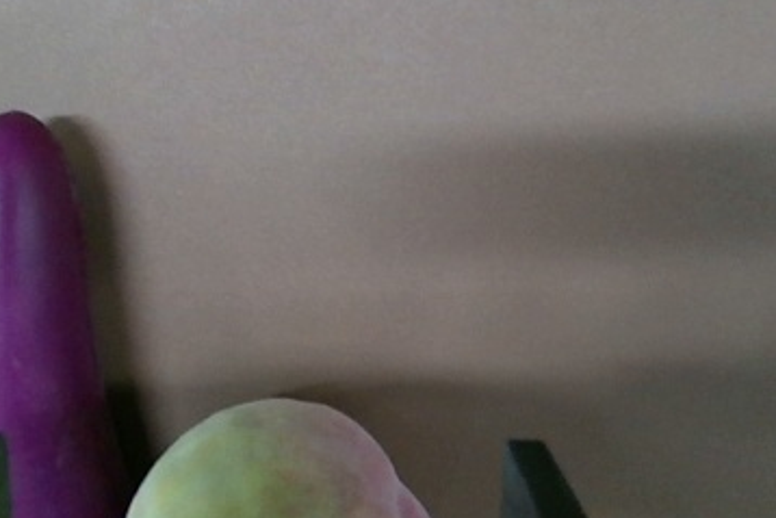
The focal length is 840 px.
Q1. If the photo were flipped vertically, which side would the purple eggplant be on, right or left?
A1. left

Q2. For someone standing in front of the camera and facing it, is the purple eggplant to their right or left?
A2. right

